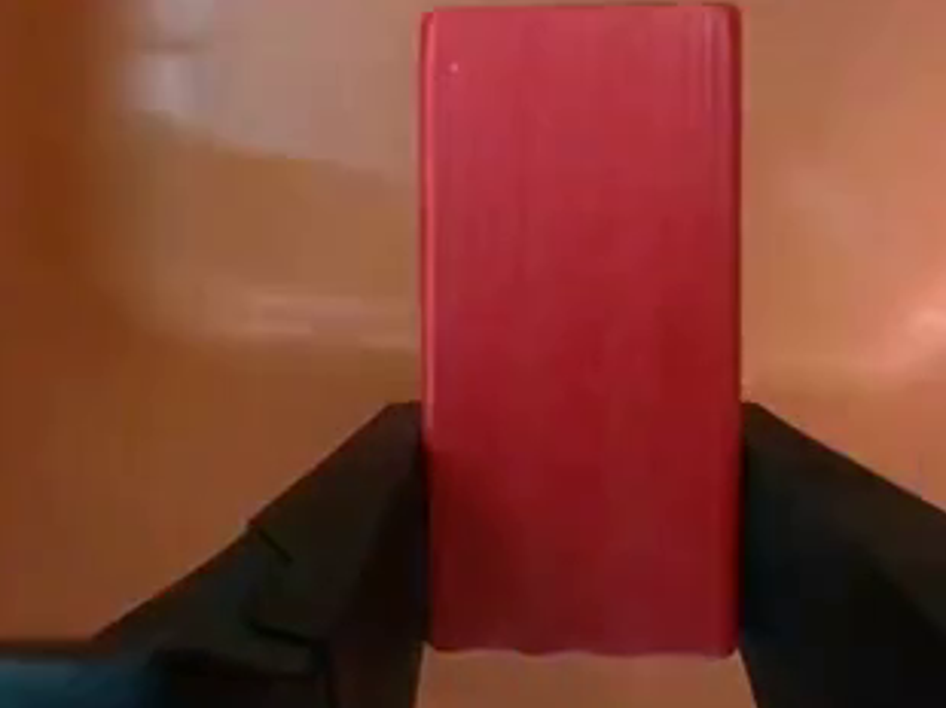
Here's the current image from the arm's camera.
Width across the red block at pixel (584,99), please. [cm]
2.7cm

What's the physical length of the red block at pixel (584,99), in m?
0.055m

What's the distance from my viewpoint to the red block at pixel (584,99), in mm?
84mm

